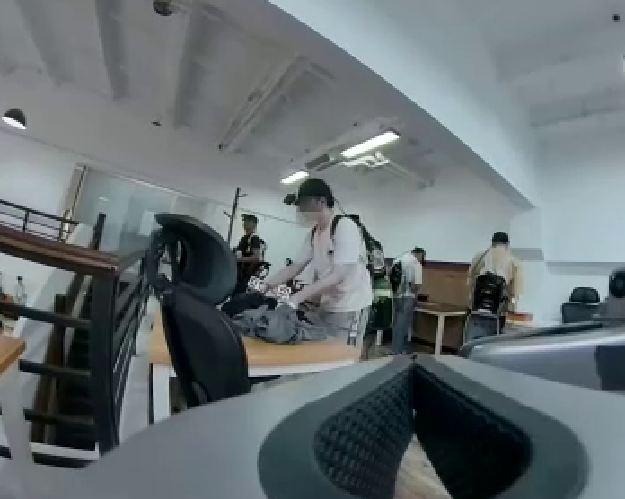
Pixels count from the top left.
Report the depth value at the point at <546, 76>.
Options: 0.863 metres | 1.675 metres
1.675 metres

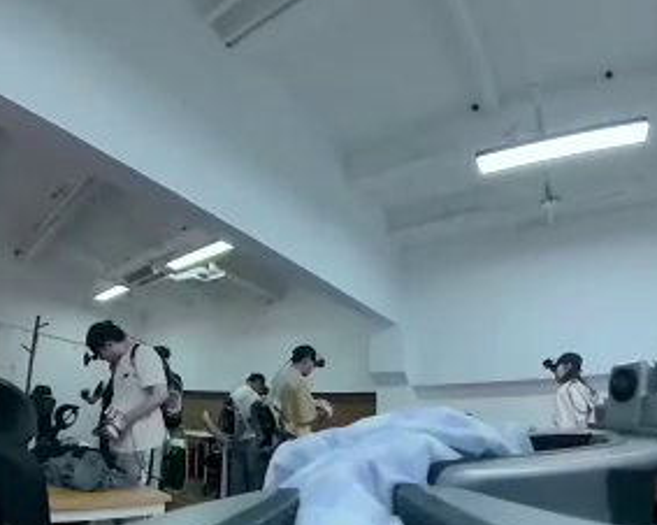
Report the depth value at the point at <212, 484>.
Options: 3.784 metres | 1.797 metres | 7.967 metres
3.784 metres

